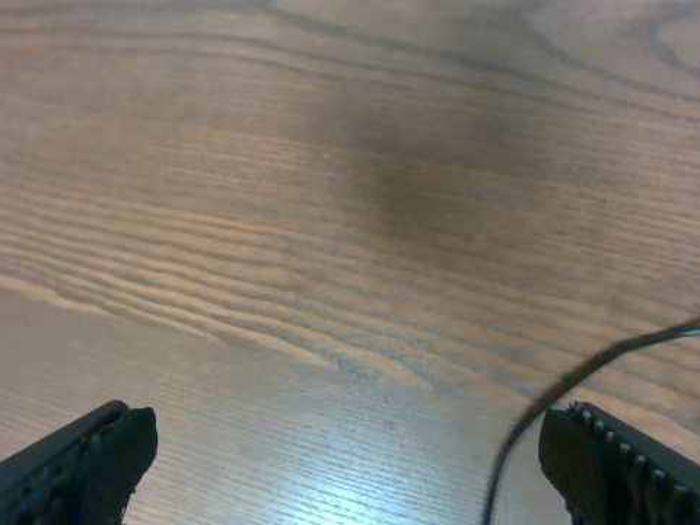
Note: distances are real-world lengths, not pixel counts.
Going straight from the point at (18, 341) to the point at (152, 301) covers 103 millimeters.
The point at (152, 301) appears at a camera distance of 319 millimeters.
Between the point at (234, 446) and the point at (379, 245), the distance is 156 millimeters.
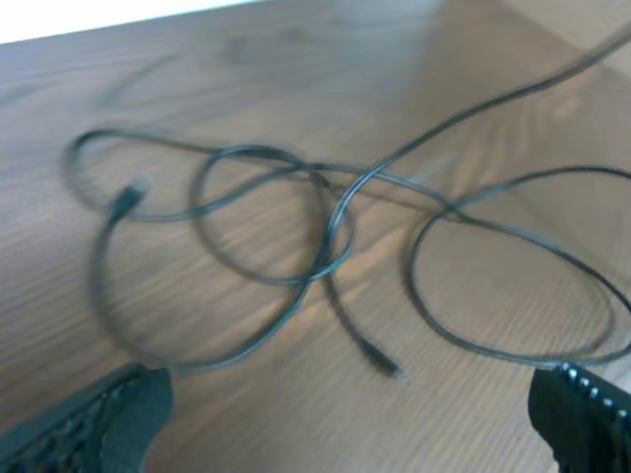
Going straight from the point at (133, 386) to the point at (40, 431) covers 22 millimeters.
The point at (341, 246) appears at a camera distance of 307 millimeters.
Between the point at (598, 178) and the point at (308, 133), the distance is 323 millimeters.
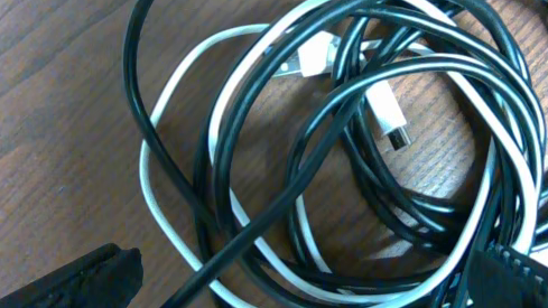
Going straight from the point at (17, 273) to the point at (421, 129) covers 163 millimeters.
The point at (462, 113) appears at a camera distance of 130 millimeters.
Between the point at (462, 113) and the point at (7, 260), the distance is 182 millimeters.
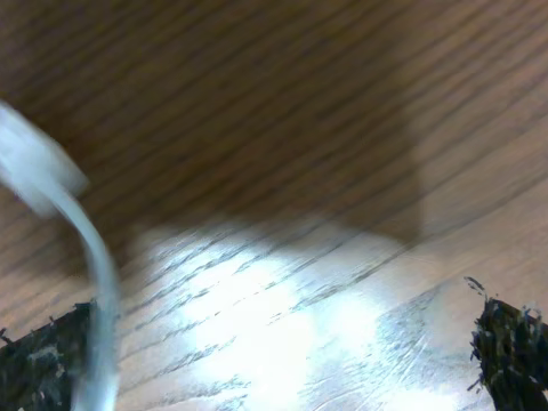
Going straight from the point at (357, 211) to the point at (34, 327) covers 108 millimeters.
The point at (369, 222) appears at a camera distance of 116 millimeters.
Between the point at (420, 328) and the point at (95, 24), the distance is 137 millimeters.
